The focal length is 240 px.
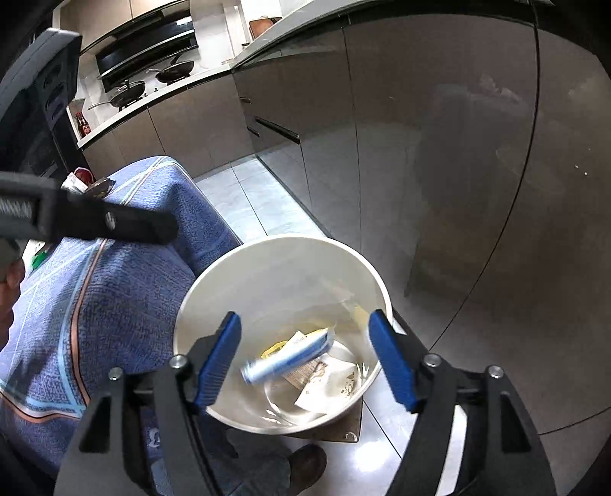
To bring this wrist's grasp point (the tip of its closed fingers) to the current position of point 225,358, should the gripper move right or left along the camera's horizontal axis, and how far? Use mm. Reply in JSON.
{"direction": "left", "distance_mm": 35}

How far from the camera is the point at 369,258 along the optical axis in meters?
0.62

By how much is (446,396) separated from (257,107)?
4.146 ft

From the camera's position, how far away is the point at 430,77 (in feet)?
0.65

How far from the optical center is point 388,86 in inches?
10.58

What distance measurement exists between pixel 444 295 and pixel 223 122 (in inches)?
65.07

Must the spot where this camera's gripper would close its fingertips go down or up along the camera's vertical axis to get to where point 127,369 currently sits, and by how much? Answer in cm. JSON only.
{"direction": "down", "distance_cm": 5.2}

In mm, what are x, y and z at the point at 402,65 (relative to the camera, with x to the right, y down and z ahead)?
(129, -254, 221)

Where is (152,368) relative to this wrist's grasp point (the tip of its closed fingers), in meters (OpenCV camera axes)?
(-0.129, 0.060, 0.017)

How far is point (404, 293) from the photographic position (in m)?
0.52

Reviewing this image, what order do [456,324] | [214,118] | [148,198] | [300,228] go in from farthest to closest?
[214,118] > [300,228] > [456,324] > [148,198]

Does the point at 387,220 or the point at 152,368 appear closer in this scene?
the point at 152,368

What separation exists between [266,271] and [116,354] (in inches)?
7.20

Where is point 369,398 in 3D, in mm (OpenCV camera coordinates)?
(164, 380, 512)

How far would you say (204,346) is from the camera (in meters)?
0.08

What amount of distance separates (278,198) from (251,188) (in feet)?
0.81

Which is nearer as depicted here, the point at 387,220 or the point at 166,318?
the point at 166,318

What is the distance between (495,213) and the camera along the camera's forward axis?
0.21 m

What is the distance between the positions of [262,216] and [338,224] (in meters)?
0.51

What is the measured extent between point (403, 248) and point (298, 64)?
0.52 metres

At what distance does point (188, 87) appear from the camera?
1119 mm

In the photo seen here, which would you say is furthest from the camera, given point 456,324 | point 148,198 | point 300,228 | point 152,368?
point 300,228

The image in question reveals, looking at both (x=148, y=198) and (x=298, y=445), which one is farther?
(x=298, y=445)

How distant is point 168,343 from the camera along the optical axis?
0.17 m

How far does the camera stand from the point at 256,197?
125.4cm

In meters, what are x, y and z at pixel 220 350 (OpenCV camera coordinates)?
(-0.035, 0.039, 0.084)

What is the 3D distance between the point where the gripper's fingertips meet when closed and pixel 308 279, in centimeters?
14.2
